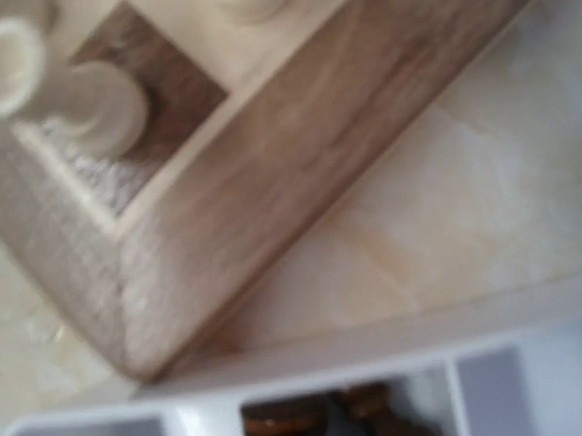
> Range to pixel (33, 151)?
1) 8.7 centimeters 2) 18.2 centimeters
1)
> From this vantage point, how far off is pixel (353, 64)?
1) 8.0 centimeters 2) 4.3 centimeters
1)
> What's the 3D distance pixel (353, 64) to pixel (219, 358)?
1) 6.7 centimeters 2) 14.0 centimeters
1)
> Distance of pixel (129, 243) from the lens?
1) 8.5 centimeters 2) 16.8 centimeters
1)
